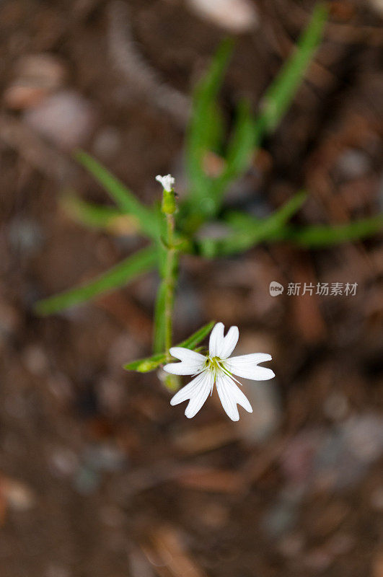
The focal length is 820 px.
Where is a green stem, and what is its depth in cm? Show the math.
Location: (170, 280)
Edges: (167, 360), (170, 214)
Apparent size = sqrt((170 - 167)^2 + (360 - 214)^2) = 146 px
Real size: about 2.9 cm
Distance = focal length * real size / apparent size = 820 * 2.9 / 146 = 16.3 cm
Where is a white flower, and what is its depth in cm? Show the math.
Location: (217, 373)
Edges: (172, 397), (270, 358)
Apparent size = sqrt((270 - 172)^2 + (397 - 358)^2) = 105 px
Real size: about 1.9 cm
Distance = focal length * real size / apparent size = 820 * 1.9 / 105 = 14.8 cm
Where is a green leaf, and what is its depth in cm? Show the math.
Location: (205, 128)
Edges: (192, 210), (223, 41)
Apparent size = sqrt((223 - 192)^2 + (210 - 41)^2) = 172 px
Real size: about 4.2 cm
Distance = focal length * real size / apparent size = 820 * 4.2 / 172 = 20.0 cm
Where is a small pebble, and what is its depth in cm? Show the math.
Location: (63, 119)
Edges: (24, 116), (94, 121)
Apparent size = sqrt((94 - 24)^2 + (121 - 116)^2) = 70 px
Real size: about 2.0 cm
Distance = focal length * real size / apparent size = 820 * 2.0 / 70 = 23.4 cm
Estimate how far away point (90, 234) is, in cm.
23.1
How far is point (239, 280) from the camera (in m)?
0.23
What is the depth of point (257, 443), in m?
0.23
